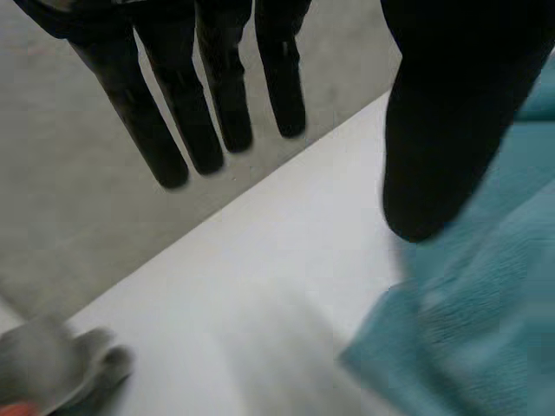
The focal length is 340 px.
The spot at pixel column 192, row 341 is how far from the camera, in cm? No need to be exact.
Approximately 39 cm
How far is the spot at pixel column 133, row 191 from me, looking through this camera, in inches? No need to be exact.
Approximately 26 in
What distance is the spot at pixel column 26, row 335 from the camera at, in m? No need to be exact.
Approximately 0.32 m
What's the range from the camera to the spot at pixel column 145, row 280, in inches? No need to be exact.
Approximately 25 in
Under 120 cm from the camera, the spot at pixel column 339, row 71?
Yes
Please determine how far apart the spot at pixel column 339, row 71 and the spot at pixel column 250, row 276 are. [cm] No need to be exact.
Approximately 55 cm
